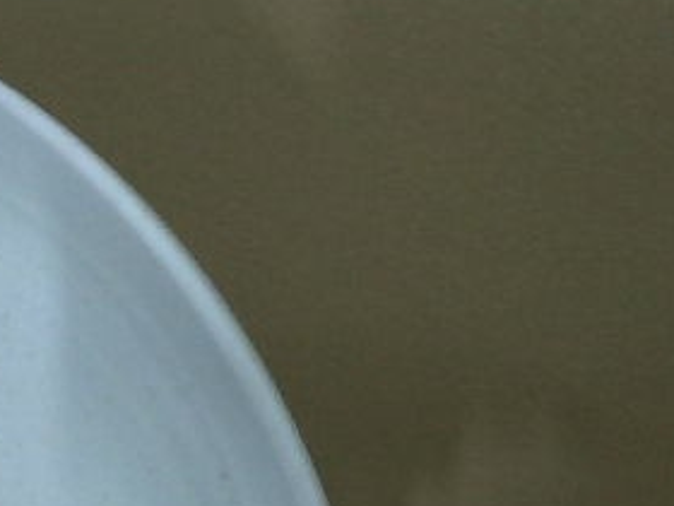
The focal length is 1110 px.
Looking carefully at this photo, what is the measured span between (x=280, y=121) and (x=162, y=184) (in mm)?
29

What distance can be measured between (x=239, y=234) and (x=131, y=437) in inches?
2.68

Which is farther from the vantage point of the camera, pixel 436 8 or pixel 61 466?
pixel 436 8

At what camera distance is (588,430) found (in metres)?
0.226

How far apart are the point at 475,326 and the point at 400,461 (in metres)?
0.032

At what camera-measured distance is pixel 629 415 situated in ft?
0.736

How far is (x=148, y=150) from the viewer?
0.784 feet

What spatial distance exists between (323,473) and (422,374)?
0.096 feet

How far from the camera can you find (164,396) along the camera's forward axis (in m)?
0.174

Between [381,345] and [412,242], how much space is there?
0.073ft

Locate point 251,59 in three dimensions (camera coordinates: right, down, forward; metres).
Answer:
(-0.018, -0.041, 0.234)

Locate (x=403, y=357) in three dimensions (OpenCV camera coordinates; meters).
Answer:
(0.013, 0.021, 0.231)

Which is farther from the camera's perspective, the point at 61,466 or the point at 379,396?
the point at 379,396

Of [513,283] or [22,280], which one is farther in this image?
[513,283]

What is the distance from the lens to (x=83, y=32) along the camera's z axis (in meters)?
0.240

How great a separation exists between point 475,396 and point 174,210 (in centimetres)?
7.4

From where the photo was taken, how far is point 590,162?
0.224 metres

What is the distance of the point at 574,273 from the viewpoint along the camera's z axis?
225 mm

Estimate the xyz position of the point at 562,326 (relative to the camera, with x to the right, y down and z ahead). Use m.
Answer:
(0.045, 0.014, 0.226)

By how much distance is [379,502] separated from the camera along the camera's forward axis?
0.764 feet

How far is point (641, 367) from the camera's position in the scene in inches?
8.81
